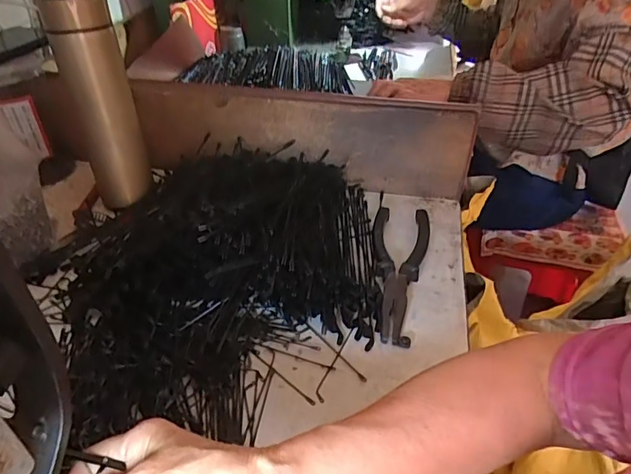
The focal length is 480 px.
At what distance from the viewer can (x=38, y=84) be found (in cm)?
57.2

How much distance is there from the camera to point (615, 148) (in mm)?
828

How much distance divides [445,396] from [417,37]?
951mm

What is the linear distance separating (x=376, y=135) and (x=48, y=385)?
0.42 m

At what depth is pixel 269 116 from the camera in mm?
562

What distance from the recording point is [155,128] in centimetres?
59.8

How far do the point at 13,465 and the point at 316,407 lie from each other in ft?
0.74

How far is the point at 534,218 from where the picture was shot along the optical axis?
909 millimetres

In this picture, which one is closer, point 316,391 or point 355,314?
point 316,391

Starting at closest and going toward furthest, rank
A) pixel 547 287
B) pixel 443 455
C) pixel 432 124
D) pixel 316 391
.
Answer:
pixel 443 455 < pixel 316 391 < pixel 432 124 < pixel 547 287

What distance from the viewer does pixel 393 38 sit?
1048 mm

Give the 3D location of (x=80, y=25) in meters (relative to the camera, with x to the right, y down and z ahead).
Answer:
(-0.222, -0.200, 0.450)

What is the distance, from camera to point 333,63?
2.894 ft

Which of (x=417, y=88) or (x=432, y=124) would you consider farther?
(x=417, y=88)

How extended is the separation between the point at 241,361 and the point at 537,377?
0.720 ft

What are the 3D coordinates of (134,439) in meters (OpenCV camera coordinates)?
(-0.096, 0.107, 0.252)

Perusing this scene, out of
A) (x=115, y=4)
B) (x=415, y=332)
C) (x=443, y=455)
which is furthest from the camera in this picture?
(x=115, y=4)

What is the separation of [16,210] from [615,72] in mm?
685

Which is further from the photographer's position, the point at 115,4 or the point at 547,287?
the point at 547,287

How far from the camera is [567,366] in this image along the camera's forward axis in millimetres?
286

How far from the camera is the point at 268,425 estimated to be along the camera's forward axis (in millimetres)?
352

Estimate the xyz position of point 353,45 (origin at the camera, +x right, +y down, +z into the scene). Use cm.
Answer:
(8.0, -40.0, 99.4)

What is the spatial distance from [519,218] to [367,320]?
0.61 m
